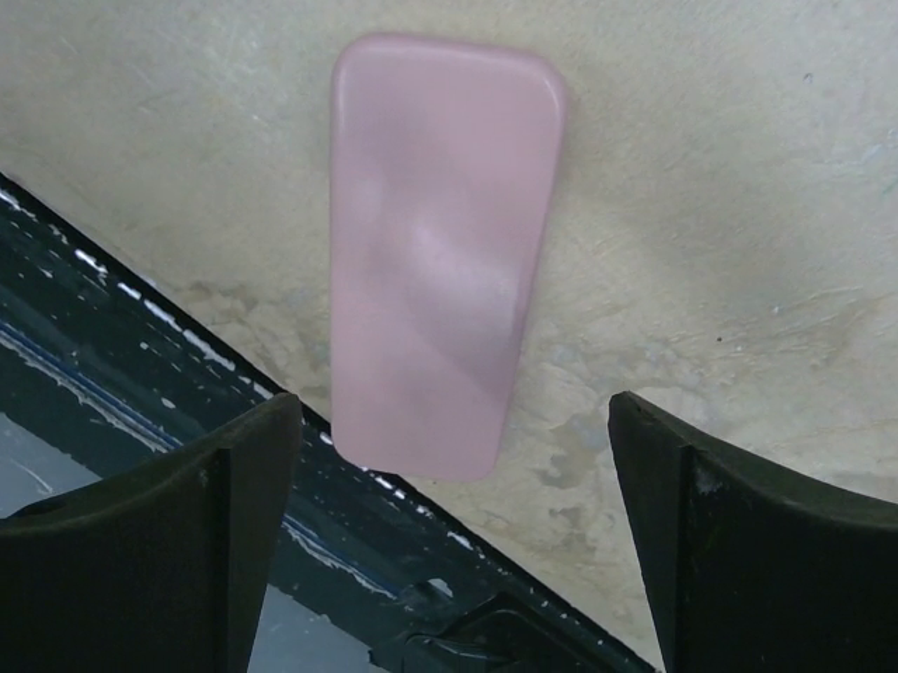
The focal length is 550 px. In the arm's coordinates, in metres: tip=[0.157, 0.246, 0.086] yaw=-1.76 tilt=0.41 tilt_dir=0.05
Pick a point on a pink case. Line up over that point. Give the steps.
Pink case: pixel (446, 129)
Where the gripper would land: (470, 321)
Offset right in the picture ≈ -0.007 m
Offset up in the picture ≈ 0.063 m
Picture right, in the arm's axes = (cos(yaw), sin(yaw)) = (cos(-1.76), sin(-1.76)) = (-0.188, -0.982)
Picture up, in the arm's axes = (-sin(yaw), cos(yaw)) = (0.982, -0.188)
Move = offset right × picture right + offset up × picture up = -0.007 × (-0.188, -0.982) + 0.063 × (0.982, -0.188) = (0.063, -0.005) m
Goal = tip + move = (0.157, 0.246) + (0.063, -0.005) = (0.220, 0.241) m
Length of the move = √(0.063² + (-0.005)²) = 0.063 m
Already lined up (within 0.02 m)? 0.063 ≥ 0.02, so no
